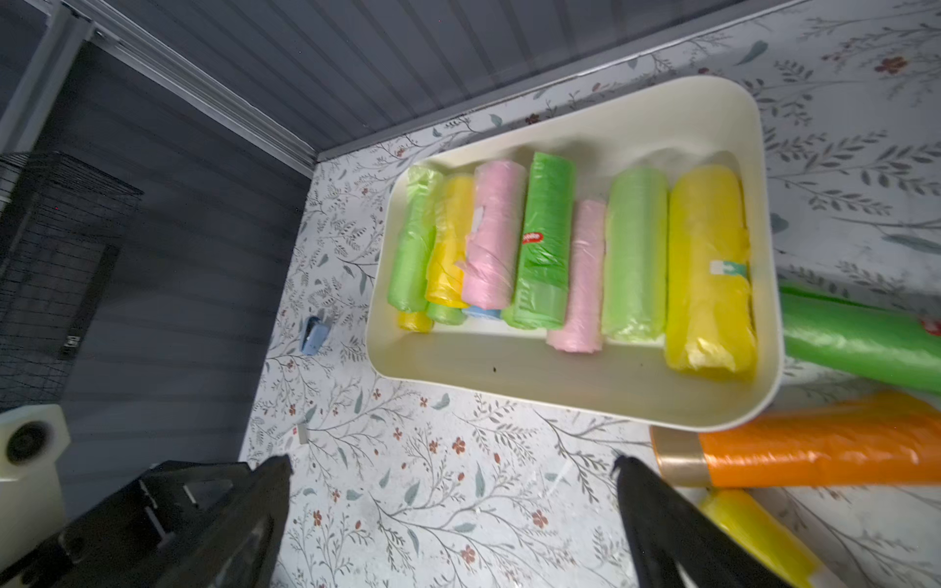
> How far ahead, along the approach direction, is the orange roll at column 815, row 447 from the gripper fingers?
A) 4 centimeters B) 8 centimeters
B
> How far ahead, along the approach direction, is the box at column 560, row 387 from the gripper fingers?
A) 19 centimeters B) 42 centimeters
A
> Where's the box at column 560, row 387 relative to the claw, left or right?
A) left B) right
B
> Left/right offset of the orange roll at column 815, row 447 with respect to the end effector?
A) left by 22 centimeters B) right by 22 centimeters
B
